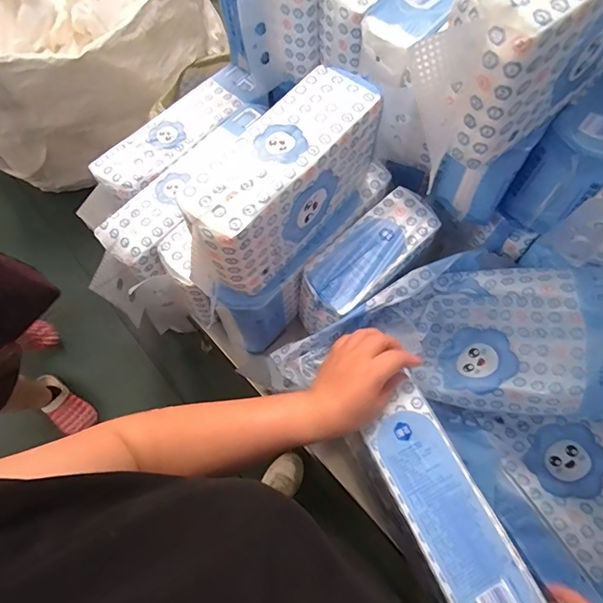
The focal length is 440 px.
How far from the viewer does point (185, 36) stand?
140.5cm

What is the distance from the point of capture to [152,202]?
0.615m

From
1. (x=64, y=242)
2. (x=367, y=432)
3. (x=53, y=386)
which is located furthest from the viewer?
(x=64, y=242)

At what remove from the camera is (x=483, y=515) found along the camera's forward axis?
1.569 ft

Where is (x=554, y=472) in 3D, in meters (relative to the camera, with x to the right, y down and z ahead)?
(0.334, 0.225, 0.587)

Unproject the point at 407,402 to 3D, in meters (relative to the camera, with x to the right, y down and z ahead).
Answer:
(0.126, 0.120, 0.526)

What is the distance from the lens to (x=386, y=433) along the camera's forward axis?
0.512 meters

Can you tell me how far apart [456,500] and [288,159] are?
411 millimetres

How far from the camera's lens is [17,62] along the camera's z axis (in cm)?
108.3

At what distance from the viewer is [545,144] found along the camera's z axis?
50.1 cm

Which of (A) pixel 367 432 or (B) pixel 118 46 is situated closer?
(A) pixel 367 432

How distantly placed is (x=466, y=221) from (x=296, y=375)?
1.024ft

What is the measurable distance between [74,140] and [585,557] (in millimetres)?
1577

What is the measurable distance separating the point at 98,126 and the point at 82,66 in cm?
22.4

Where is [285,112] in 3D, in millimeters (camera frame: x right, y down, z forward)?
(-18, -210, 496)

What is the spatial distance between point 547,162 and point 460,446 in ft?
1.228

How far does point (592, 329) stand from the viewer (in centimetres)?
50.1

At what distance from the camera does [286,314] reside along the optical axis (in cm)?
68.0

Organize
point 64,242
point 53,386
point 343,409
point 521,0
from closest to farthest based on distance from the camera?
1. point 521,0
2. point 343,409
3. point 53,386
4. point 64,242

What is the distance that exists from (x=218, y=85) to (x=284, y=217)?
34.2 centimetres

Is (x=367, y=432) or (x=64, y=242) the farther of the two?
(x=64, y=242)

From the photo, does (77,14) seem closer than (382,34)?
No

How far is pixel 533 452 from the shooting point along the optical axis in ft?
1.946
